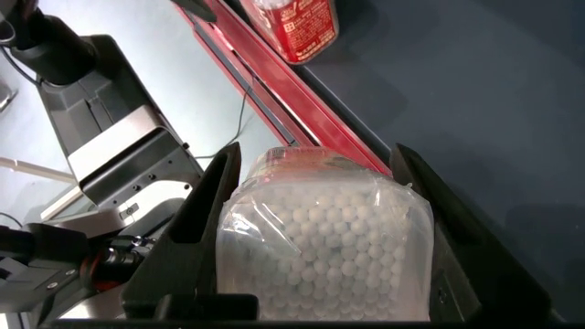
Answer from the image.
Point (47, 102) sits 0.480 metres from the camera.
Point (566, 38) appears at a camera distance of 0.203 metres.
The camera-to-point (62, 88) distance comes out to 0.476 metres.
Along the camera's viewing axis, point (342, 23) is 0.260 metres out.
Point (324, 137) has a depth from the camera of 0.240 metres.
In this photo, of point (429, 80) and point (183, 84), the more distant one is point (183, 84).
